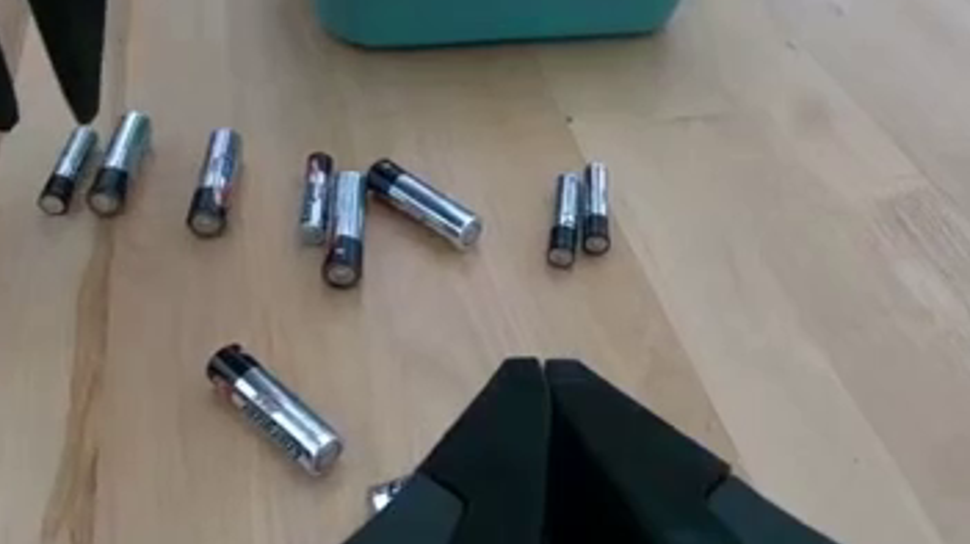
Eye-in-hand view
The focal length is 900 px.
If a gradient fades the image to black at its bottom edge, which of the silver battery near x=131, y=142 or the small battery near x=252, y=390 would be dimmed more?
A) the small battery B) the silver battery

A

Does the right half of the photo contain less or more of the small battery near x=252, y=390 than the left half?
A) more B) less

B

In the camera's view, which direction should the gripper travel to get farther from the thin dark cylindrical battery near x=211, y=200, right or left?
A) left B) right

B

